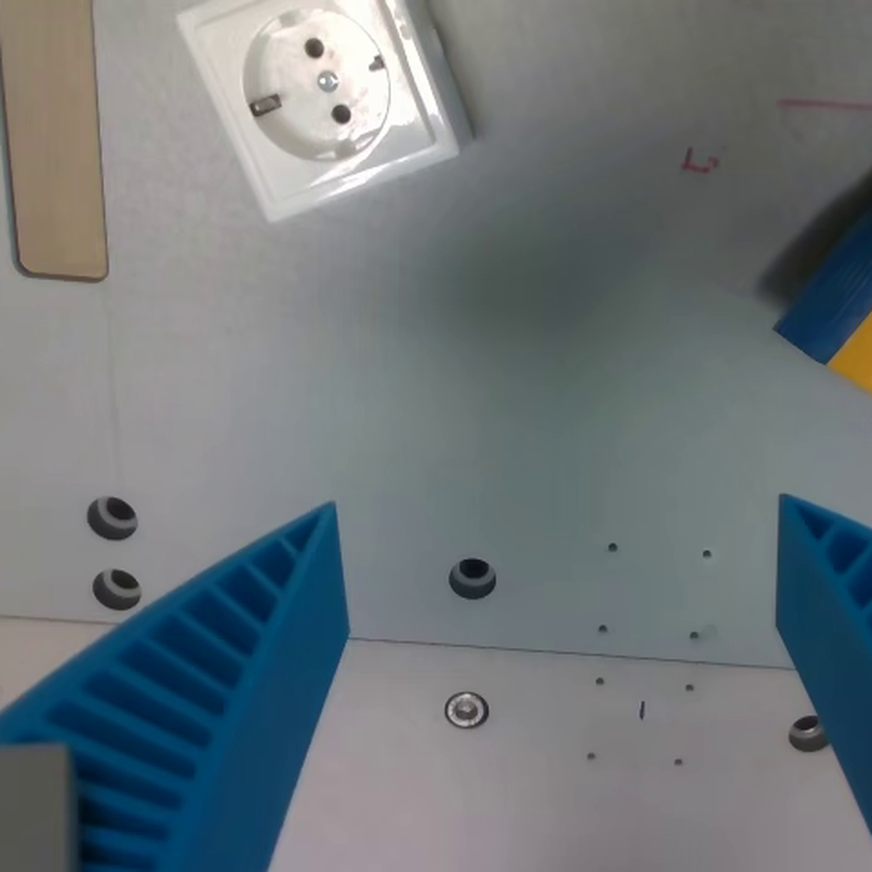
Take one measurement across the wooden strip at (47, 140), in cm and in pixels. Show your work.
Actual size ≈ 3.1 cm
Opposite edges: (4, 143), (98, 137)
Size in pixels = √((98 − 4)² + (143 − 137)²) = 94 px
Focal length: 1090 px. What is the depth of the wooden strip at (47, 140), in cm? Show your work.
Depth = focal length × actual size / size in pixels = 1090 × 3.1 / 94 = 35.9 cm
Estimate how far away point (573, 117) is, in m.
0.363
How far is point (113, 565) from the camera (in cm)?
43.4
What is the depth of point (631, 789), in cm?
48.3
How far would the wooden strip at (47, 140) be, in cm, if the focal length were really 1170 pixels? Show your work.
Depth = focal length × actual size / size in pixels = 1170 × 3.1 / 94 = 38.6 cm
